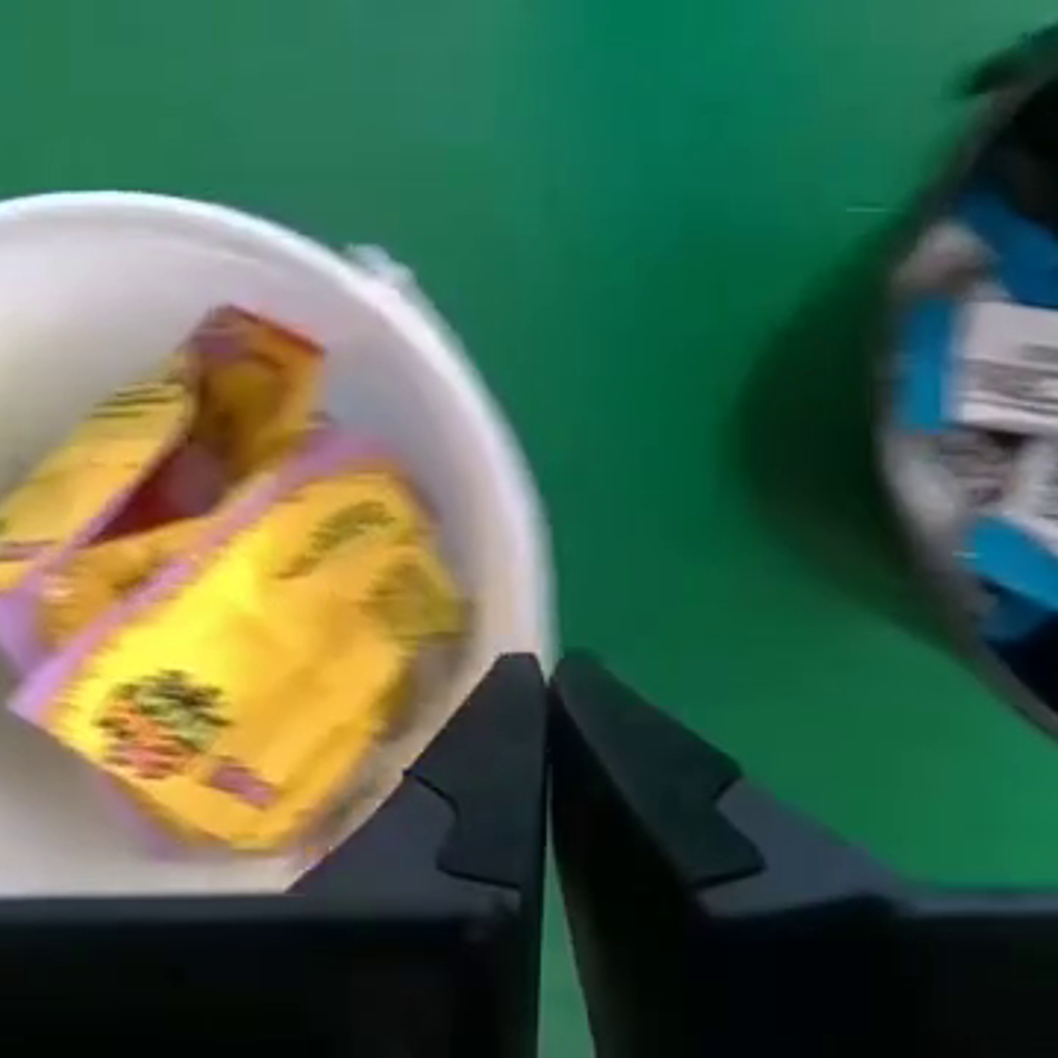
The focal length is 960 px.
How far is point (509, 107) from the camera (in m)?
0.273
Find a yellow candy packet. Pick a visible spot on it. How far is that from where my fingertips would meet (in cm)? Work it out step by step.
Where the fingertips would meet: at (557, 694), depth: about 10.9 cm
Yellow candy packet: at (221, 692), depth: about 19.1 cm
Ahead = object depth - fingertip depth = 19.1 - 10.9 = 8.2 cm
Right of the fingertips: about -5.9 cm
Down from the fingertips: about 1.4 cm
Total distance = sqrt(ahead^2 + right^2 + down^2) = sqrt(8.2^2 + (-5.9)^2 + 1.4^2) = 10.2 cm
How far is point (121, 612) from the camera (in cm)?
18.3
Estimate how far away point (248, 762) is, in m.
0.196
